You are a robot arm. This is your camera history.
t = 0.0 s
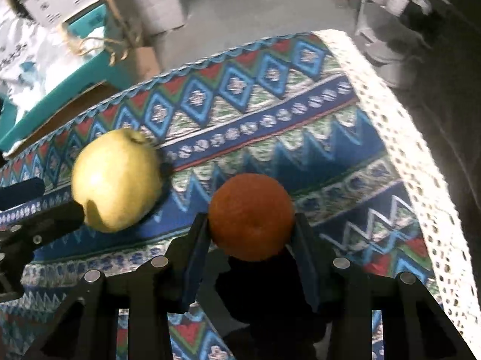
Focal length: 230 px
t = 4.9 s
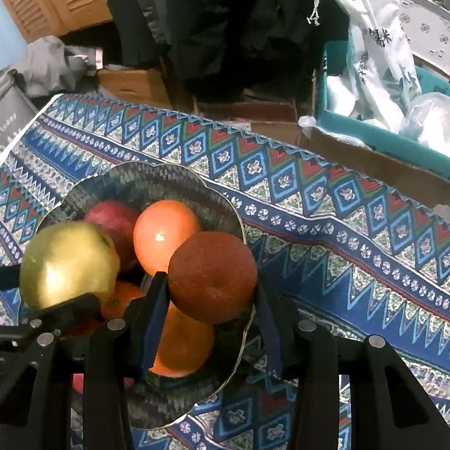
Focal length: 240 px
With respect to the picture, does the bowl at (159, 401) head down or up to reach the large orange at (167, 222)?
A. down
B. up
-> B
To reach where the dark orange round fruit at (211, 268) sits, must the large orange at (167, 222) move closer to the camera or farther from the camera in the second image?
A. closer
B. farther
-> A
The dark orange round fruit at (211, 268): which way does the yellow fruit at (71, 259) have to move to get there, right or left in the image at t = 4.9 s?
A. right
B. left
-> A
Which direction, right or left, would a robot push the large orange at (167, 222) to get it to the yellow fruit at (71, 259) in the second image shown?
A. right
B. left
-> B
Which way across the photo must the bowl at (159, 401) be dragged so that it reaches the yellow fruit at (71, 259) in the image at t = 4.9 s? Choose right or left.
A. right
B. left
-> B
